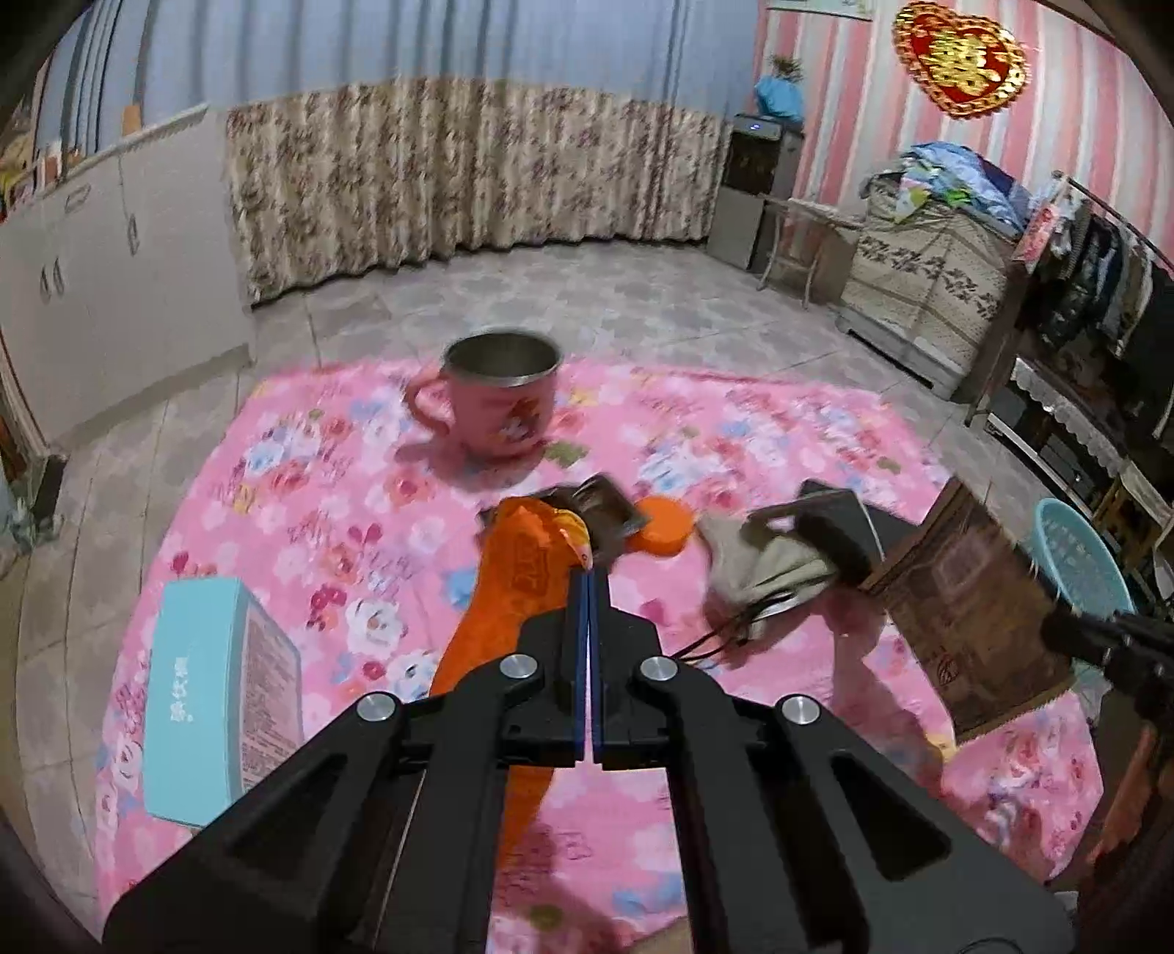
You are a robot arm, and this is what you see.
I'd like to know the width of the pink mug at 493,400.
It measures about 9.4 centimetres.

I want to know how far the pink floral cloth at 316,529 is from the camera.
Looks like 24.7 centimetres.

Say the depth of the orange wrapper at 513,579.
Depth: 13.1 centimetres.

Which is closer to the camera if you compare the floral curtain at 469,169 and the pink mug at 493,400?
It's the pink mug.

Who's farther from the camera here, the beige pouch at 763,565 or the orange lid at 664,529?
The orange lid lies farther out.

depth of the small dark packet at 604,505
I'd estimate 27.8 centimetres.

